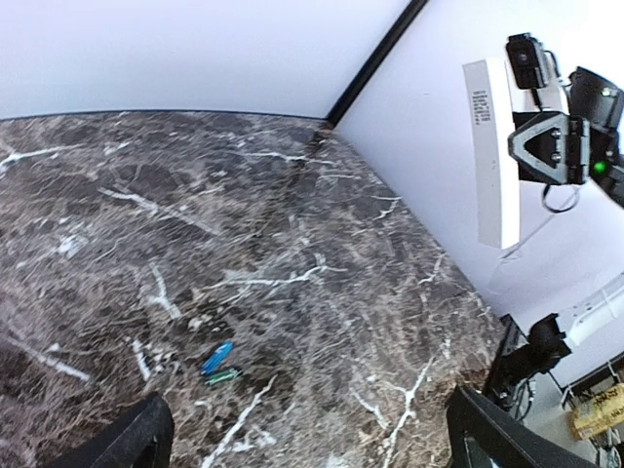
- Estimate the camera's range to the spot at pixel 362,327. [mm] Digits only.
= 440
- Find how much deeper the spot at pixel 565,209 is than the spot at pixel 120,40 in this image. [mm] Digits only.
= 209
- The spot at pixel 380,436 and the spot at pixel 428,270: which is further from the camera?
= spot at pixel 428,270
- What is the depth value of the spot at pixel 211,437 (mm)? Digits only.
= 252
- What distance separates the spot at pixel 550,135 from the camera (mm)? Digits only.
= 226
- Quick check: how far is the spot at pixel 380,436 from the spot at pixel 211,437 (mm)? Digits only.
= 198
